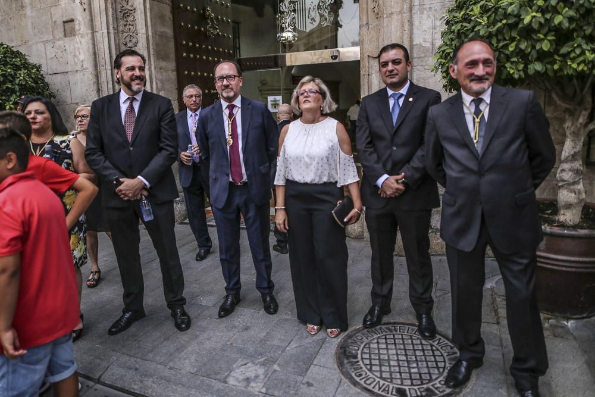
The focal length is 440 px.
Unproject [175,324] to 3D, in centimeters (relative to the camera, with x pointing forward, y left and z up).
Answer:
(378, 104, -108)

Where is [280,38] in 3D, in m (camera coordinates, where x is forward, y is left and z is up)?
(9.35, 0.36, 3.37)

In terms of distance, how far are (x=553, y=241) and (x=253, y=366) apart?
253cm

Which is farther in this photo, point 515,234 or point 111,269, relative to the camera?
point 111,269

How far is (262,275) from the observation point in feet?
13.5

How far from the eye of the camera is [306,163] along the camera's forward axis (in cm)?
333

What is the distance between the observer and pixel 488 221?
8.60ft

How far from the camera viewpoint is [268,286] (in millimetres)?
4102

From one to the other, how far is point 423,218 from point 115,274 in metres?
3.60

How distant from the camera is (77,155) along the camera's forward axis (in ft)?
11.5

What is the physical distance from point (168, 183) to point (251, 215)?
0.79 m

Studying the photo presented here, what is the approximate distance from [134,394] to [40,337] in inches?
38.8

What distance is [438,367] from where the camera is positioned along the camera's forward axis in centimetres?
302

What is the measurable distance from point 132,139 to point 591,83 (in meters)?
3.81

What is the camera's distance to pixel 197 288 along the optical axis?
462 cm

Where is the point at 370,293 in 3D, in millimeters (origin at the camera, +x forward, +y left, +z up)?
(4262, -702, -916)

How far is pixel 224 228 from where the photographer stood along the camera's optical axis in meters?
4.05

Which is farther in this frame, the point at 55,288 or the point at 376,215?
the point at 376,215

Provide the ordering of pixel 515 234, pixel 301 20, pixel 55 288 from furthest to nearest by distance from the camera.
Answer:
1. pixel 301 20
2. pixel 515 234
3. pixel 55 288

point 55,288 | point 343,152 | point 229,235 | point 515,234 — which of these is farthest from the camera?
point 229,235

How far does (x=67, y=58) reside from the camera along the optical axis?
7215mm

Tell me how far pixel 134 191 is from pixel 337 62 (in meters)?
6.43

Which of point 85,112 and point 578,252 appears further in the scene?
point 85,112
